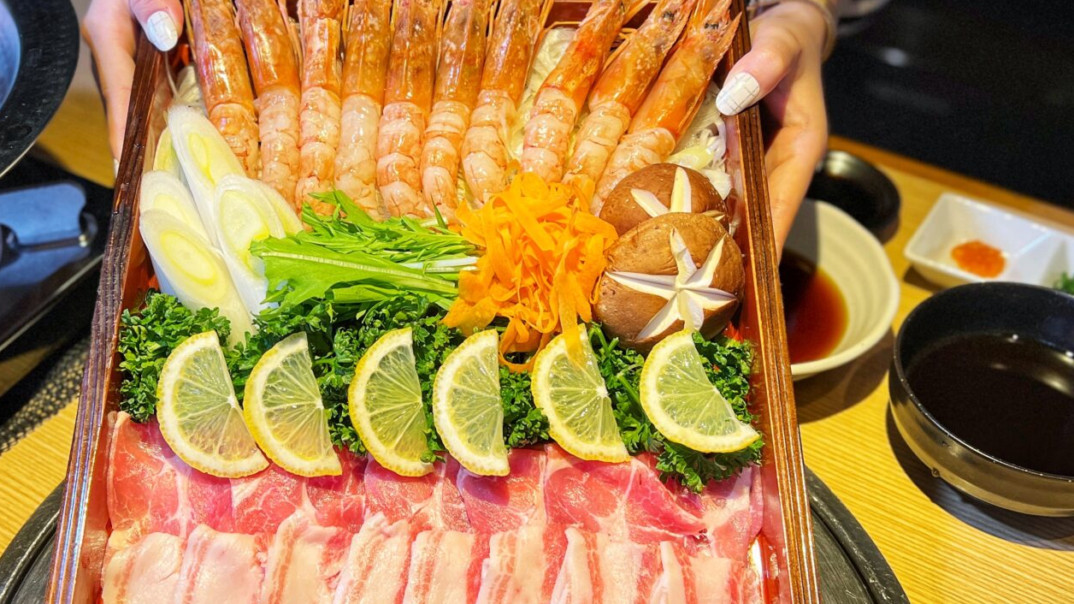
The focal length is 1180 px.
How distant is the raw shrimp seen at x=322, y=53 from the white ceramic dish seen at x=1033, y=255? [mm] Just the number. 376
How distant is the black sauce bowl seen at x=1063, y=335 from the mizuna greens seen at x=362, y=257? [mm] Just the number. 314
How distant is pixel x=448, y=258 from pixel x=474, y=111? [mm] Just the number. 113
